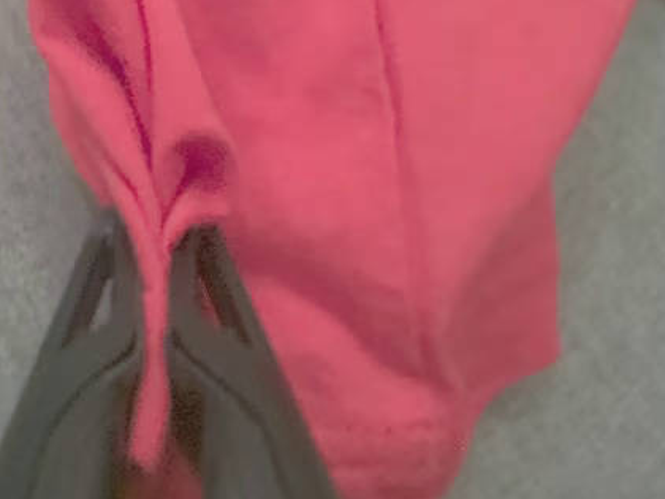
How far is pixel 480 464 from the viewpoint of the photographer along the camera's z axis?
13.9 centimetres

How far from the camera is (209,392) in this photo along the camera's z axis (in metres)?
0.075

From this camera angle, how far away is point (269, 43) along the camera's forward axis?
0.105 meters

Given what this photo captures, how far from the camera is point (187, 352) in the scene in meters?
0.077

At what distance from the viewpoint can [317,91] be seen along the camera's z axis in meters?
0.107

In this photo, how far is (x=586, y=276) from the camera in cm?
17.7

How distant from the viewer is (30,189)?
111 millimetres

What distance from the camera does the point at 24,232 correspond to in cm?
10.7

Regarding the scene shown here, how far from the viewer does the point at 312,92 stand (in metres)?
0.107
